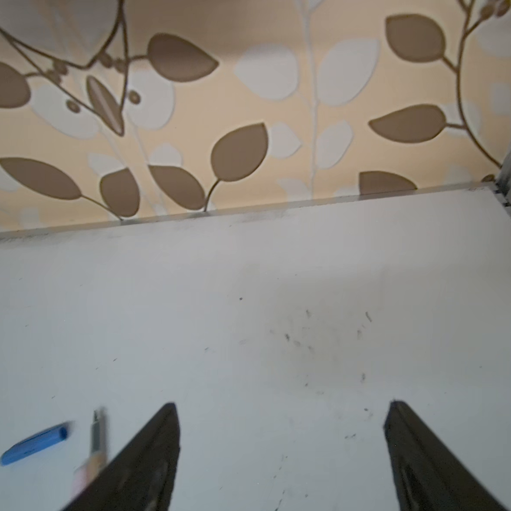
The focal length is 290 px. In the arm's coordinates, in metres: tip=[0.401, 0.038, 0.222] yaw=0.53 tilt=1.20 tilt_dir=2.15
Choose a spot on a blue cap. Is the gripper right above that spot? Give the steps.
Blue cap: at (35, 444)
Spot straight below the gripper: (310, 488)
Gap right in the picture ≈ -0.270 m
Gap up in the picture ≈ 0.036 m
Picture right, in the arm's axes = (cos(yaw), sin(yaw)) = (cos(0.53), sin(0.53)) = (0.863, 0.506)
Picture up, in the arm's axes = (-sin(yaw), cos(yaw)) = (-0.506, 0.863)
Move = gap right · picture right + gap up · picture up = -0.270 · (0.863, 0.506) + 0.036 · (-0.506, 0.863) = (-0.251, -0.106) m
New position = tip + move = (0.401, 0.038) + (-0.251, -0.106) = (0.150, -0.068) m
Length of the move = √((-0.251)² + (-0.106)²) = 0.272 m
Lined up (within 0.02 m)? 0.272 ≥ 0.02, so no
